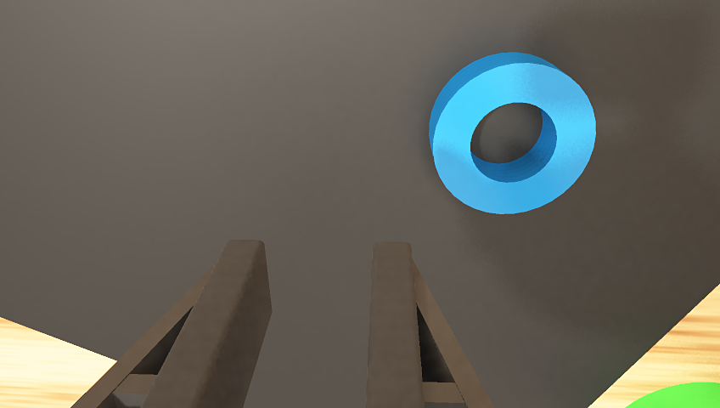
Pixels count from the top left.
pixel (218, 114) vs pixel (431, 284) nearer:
Pixel (218, 114)
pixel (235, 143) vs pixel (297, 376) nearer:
Pixel (235, 143)
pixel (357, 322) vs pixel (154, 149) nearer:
Pixel (154, 149)
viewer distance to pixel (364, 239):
23.5 cm
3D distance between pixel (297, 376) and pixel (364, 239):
9.5 cm
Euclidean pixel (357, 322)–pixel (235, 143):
10.9 cm
